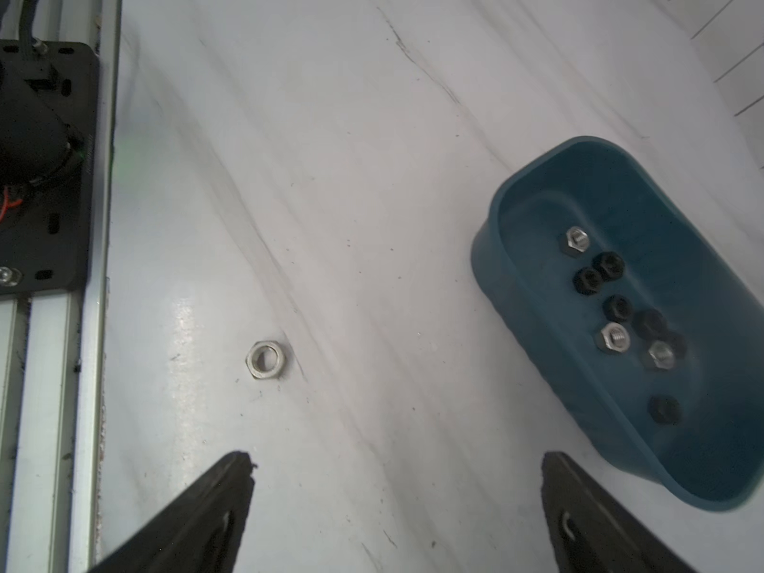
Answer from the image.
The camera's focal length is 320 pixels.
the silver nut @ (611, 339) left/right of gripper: right
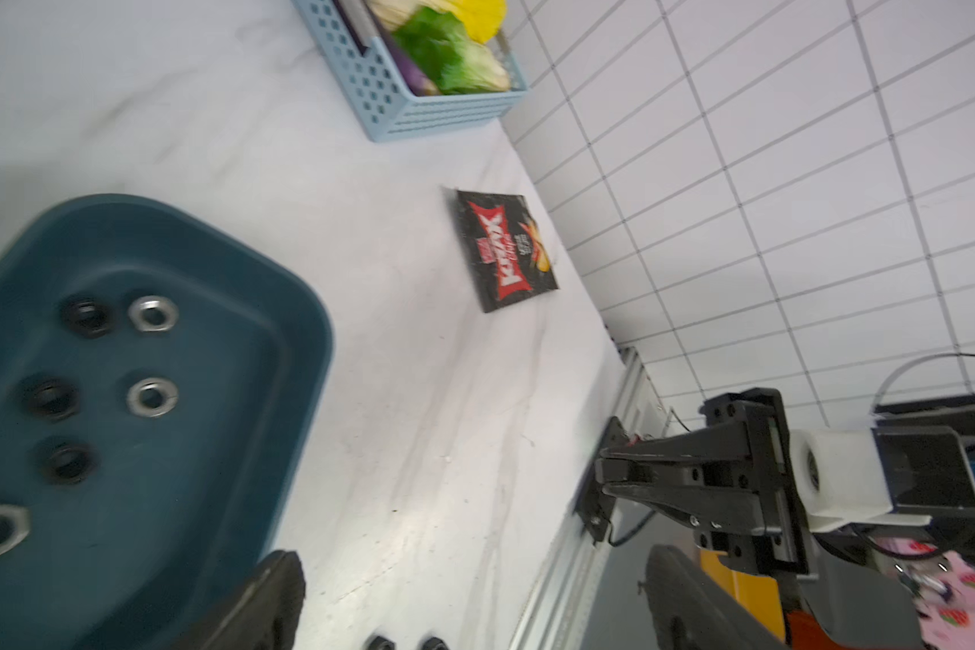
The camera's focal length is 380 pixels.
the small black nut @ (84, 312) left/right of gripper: left
